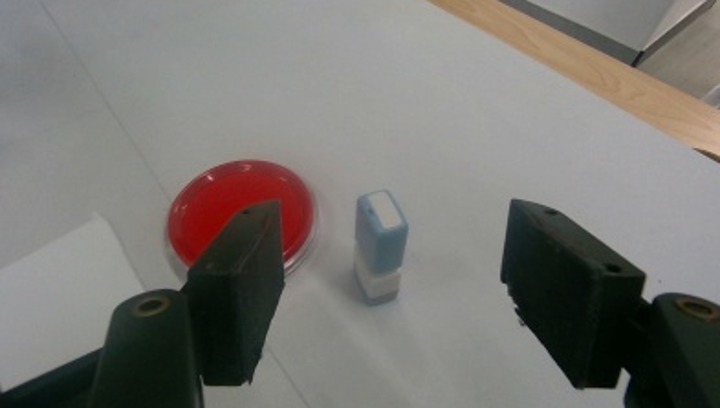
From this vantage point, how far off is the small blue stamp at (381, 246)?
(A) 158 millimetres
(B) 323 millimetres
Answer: A
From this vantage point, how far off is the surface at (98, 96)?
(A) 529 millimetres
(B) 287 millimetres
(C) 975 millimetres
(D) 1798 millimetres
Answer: B
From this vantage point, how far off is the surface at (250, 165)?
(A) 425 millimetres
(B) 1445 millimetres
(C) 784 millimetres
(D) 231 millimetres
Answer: D
